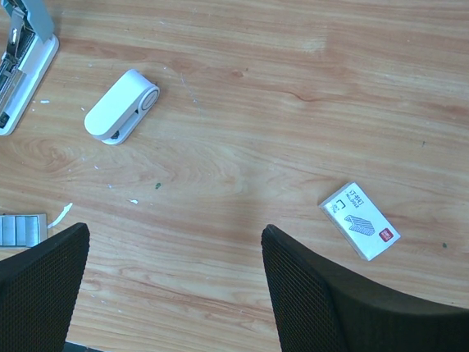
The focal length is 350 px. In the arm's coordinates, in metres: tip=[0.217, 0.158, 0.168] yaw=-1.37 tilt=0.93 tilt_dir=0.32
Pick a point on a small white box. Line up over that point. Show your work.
Small white box: at (371, 234)
Spot straight below the gripper: (209, 217)
Gap right in the image ≈ 0.125 m
Gap up in the image ≈ -0.012 m
Image right, in the arm's axes = (cos(yaw), sin(yaw)) = (cos(-1.37), sin(-1.37)) = (0.199, -0.980)
Image up, in the arm's axes = (-sin(yaw), cos(yaw)) = (0.980, 0.199)
Move = gap right × image right + gap up × image up = 0.125 × (0.199, -0.980) + (-0.012) × (0.980, 0.199) = (0.013, -0.125) m
Goal = tip + move = (0.217, 0.158) + (0.013, -0.125) = (0.230, 0.033) m
Distance to move = √(0.013² + (-0.125)²) = 0.126 m
Lined up before the move (within 0.02 m)? 0.126 ≥ 0.02, so no
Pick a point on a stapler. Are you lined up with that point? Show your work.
Stapler: at (33, 41)
Spot straight below the gripper: (209, 217)
Gap right in the image ≈ -0.144 m
Gap up in the image ≈ 0.148 m
Image right, in the arm's axes = (cos(yaw), sin(yaw)) = (cos(-1.37), sin(-1.37)) = (0.199, -0.980)
Image up, in the arm's axes = (-sin(yaw), cos(yaw)) = (0.980, 0.199)
Move = gap right × image right + gap up × image up = -0.144 × (0.199, -0.980) + 0.148 × (0.980, 0.199) = (0.116, 0.171) m
Goal = tip + move = (0.217, 0.158) + (0.116, 0.171) = (0.333, 0.329) m
Distance to move = √(0.116² + 0.171²) = 0.207 m
Lined up (within 0.02 m)? 0.207 ≥ 0.02, so no
